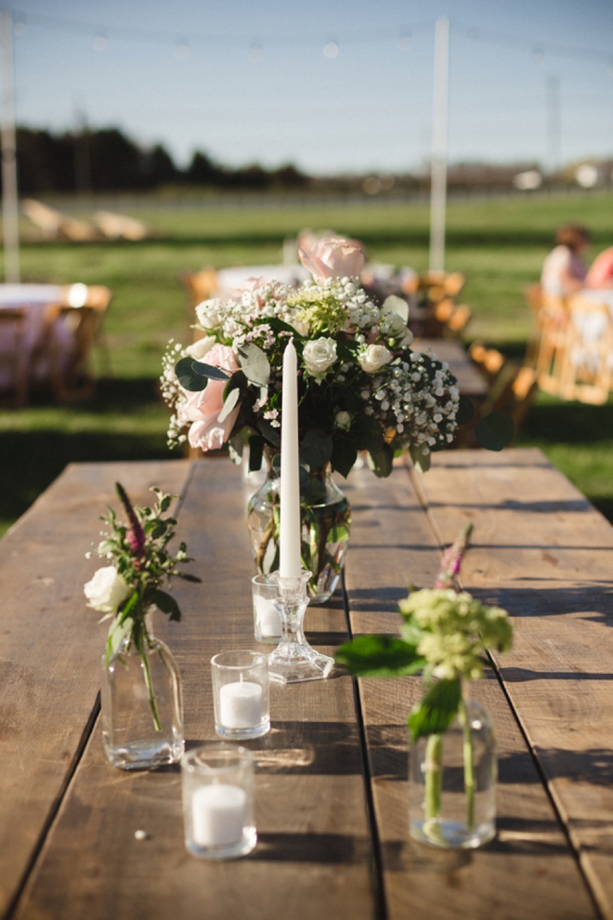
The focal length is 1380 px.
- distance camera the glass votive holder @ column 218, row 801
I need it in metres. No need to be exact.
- Looks like 1.08 m.
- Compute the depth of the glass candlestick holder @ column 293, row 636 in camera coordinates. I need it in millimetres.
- About 1383 mm from the camera.
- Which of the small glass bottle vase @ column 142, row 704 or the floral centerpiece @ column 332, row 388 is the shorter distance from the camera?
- The closer one is the small glass bottle vase.
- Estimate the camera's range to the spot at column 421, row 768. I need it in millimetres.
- The spot at column 421, row 768 sits about 1076 mm away.
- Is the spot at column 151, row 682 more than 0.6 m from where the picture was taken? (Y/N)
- Y.
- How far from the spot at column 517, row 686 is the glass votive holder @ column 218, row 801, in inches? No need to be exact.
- Roughly 15 in.
